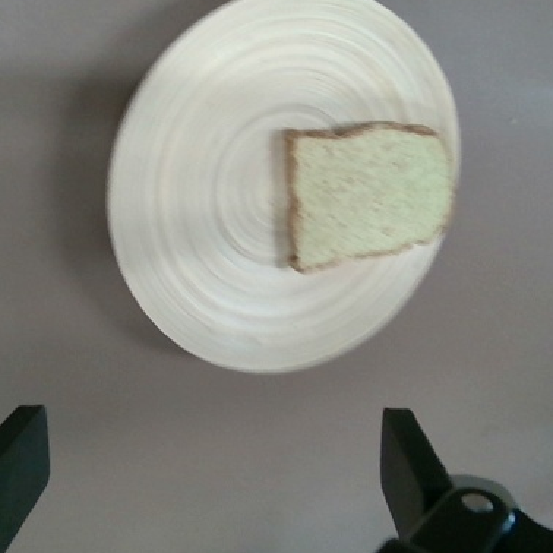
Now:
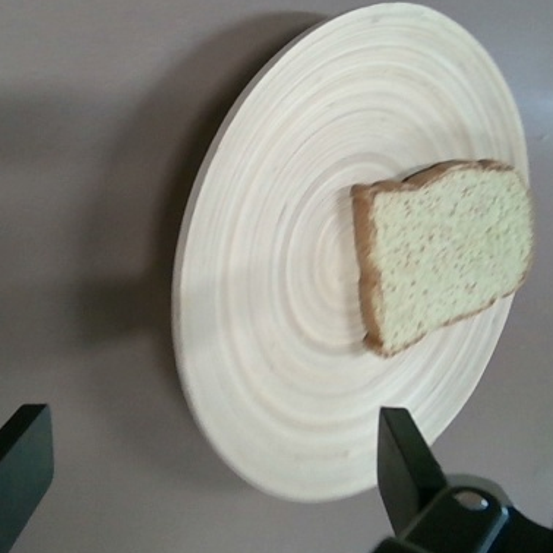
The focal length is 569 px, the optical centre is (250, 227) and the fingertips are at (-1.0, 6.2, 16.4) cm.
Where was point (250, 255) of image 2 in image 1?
[184, 170]
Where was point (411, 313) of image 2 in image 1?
[326, 240]
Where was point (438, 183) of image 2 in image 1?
[359, 136]
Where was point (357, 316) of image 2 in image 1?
[284, 237]
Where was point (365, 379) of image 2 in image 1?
[286, 289]
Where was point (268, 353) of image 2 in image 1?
[197, 247]
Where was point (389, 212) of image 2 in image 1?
[310, 153]
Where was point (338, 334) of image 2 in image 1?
[265, 247]
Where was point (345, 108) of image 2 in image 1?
[278, 65]
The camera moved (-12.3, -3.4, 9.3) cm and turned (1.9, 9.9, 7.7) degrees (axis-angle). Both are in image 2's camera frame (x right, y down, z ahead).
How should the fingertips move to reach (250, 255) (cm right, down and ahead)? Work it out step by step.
In image 1: (184, 170)
Lens distortion: small
With the camera's turn undone = (184, 170) rotated by (-1.9, -9.9, -7.7) degrees = (76, 204)
Parallax in x = 76 - 250 = -174 px
Pixels from centre = 76 - 250 = -174 px
Depth = (focal length × move right - pixels from centre × move ahead) / parallax = (569 × (-12.3) - (-174) × 9.3) / (-174) = (-6998.7 - (-1618.2)) / (-174) = -5380.5 / (-174) = 30.9 cm
Right of the camera = (x - centre x) × depth / focal length = (250 - 250) × 30.9 / 569 = 0.0 cm
Down from the camera = (y - centre y) × depth / focal length = (255 - 227) × 30.9 / 569 = 1.5 cm
Offset = (right, down, depth) - fingertips = (0.0, 1.5, 30.9) - (-1.0, 6.2, 16.4) = (1.0, -4.7, 14.5) cm
Is that point where the fingertips would close? no
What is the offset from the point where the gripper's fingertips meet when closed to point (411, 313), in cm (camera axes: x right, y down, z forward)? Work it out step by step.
In image 1: (326, 240)
Lens distortion: small
With the camera's turn undone = (326, 240) rotated by (-1.9, -9.9, -7.7) degrees = (230, 255)
Parallax in x = 230 - 411 = -181 px
Pixels from centre = 230 - 250 = -20 px
Depth = (focal length × move right - pixels from centre × move ahead) / parallax = (569 × (-12.3) - (-20) × 9.3) / (-181) = (-6998.7 - (-186)) / (-181) = -6812.7 / (-181) = 37.6 cm
Right of the camera = (x - centre x) × depth / focal length = (411 - 250) × 37.6 / 569 = 10.6 cm
Down from the camera = (y - centre y) × depth / focal length = (313 - 227) × 37.6 / 569 = 5.7 cm
Offset = (right, down, depth) - fingertips = (10.6, 5.7, 37.6) - (-1.0, 6.2, 16.4) = (11.6, -0.5, 21.2) cm
Is that point where the fingertips would close? no
